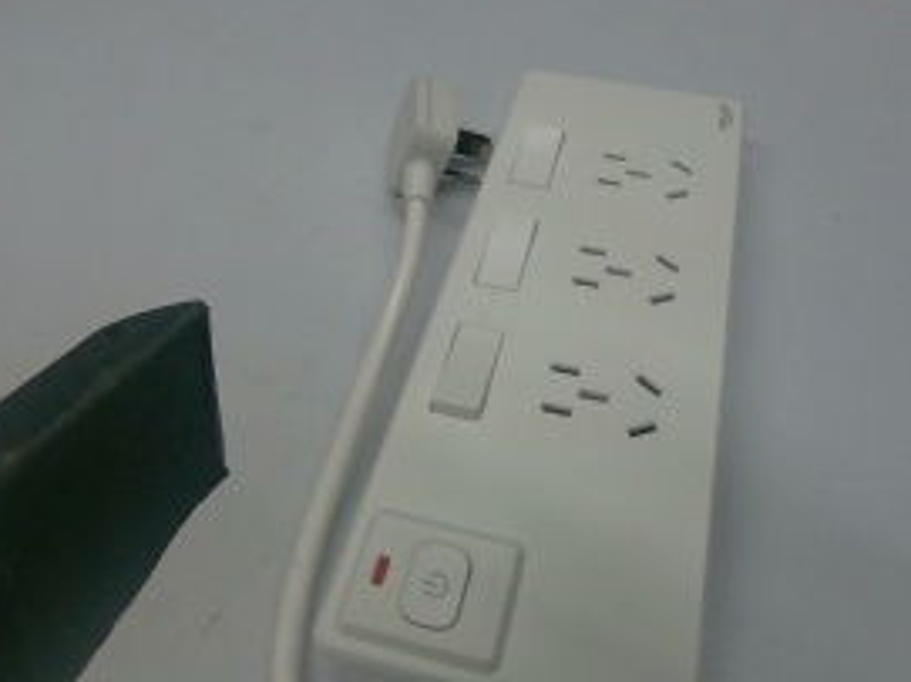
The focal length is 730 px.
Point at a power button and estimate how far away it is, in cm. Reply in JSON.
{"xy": [438, 572], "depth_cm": 16.9}
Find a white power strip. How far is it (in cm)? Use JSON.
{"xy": [522, 572], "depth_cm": 17.1}
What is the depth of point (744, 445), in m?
0.22
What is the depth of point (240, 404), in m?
0.23
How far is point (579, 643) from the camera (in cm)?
16.2
